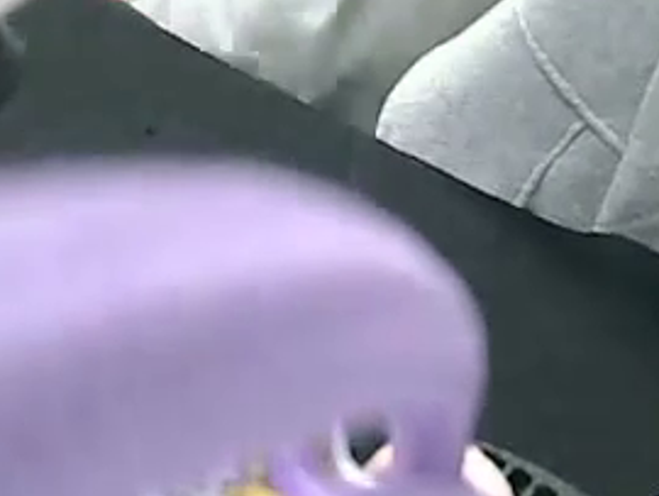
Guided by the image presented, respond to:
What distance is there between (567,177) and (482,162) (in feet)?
0.153

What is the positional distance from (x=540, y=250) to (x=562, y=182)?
0.057 m

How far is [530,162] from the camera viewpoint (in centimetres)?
54.7

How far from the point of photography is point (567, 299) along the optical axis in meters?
0.469

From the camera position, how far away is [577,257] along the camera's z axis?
50.0 cm

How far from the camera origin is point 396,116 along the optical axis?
59.7cm

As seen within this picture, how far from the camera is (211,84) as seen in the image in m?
0.580

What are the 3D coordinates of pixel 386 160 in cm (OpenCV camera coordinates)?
(2.8, -4.3, 54.6)

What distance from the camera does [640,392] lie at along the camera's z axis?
0.425 meters

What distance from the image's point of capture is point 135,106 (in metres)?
0.549

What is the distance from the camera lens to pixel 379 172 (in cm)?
53.3

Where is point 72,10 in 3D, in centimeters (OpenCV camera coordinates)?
(-13.4, -12.5, 62.3)

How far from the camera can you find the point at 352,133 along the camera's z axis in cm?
56.2

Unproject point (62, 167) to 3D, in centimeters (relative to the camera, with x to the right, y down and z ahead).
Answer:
(-11.1, -3.4, 49.6)
